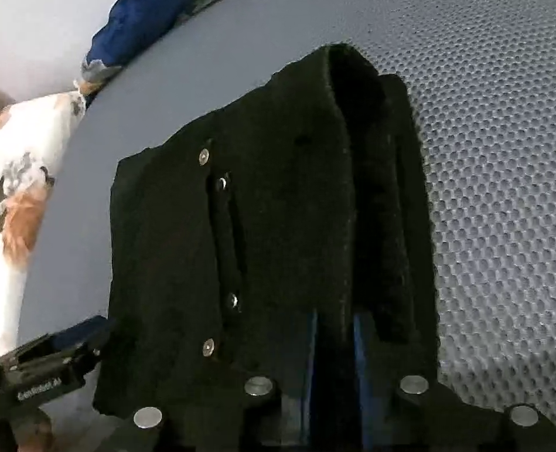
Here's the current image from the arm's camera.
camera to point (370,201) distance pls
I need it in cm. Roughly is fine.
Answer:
15 cm.
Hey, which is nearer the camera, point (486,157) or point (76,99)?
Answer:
Point (486,157).
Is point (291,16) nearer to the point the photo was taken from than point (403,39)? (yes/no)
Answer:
No.
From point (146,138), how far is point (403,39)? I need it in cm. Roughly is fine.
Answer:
30 cm.
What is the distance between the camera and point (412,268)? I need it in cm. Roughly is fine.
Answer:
14 cm.
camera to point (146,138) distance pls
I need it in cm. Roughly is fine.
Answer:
39 cm.
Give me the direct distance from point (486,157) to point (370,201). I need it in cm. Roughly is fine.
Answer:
6 cm.
